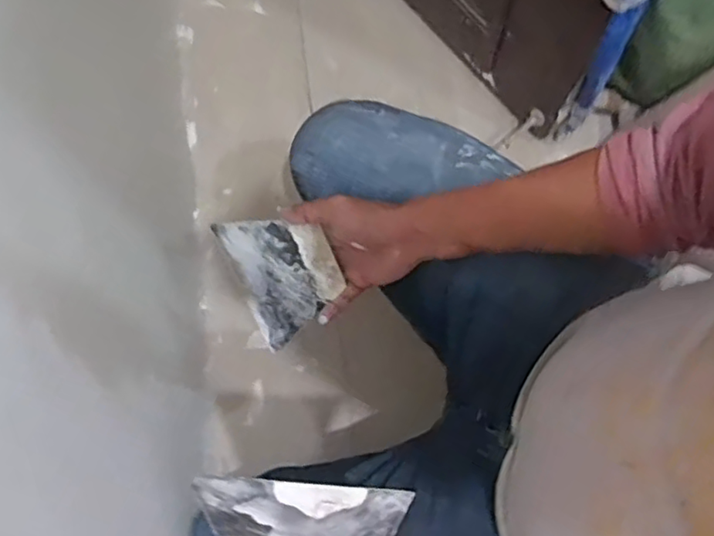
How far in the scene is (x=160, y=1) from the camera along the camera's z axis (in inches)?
39.21

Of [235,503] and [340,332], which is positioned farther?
[340,332]

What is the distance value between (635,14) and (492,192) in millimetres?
303

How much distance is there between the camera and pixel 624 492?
0.37 metres

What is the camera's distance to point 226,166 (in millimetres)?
938

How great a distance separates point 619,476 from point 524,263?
23.6 centimetres

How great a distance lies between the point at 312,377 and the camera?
84.6 centimetres

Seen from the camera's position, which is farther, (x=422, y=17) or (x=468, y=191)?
(x=422, y=17)

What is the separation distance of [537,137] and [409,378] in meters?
0.42

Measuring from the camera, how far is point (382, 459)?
598 millimetres

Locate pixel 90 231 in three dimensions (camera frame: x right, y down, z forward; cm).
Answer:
(-30.5, -4.2, 71.6)

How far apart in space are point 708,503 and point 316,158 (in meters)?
0.48

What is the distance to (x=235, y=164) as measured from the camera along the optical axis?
0.94 meters

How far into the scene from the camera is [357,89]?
3.159 feet

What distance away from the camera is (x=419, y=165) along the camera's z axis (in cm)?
60.5

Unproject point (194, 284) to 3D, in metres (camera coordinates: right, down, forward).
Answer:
(-0.220, 0.023, 0.843)

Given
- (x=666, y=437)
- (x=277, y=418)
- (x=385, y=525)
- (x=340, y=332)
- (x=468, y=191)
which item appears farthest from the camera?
(x=340, y=332)

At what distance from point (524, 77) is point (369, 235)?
435 mm

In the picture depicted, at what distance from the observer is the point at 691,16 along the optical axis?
72.3cm

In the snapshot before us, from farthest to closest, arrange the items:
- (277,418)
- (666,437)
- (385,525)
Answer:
(277,418) → (385,525) → (666,437)

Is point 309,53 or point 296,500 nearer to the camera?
point 296,500

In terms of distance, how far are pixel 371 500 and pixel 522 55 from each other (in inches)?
25.74

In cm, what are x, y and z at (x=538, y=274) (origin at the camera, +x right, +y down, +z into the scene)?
(16.7, 0.6, 56.5)
